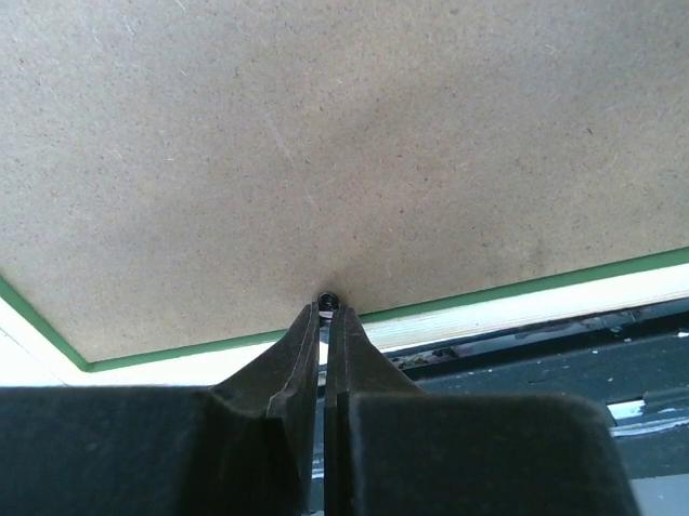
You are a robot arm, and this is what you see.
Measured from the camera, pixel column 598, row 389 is 202 millimeters away.
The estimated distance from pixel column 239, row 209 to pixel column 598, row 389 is 187 millimeters.
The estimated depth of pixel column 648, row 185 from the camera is 134 millimeters.
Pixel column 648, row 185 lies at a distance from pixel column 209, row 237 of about 150 millimeters.
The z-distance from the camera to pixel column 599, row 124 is 123 millimeters.
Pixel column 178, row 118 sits 129 millimeters from the camera.
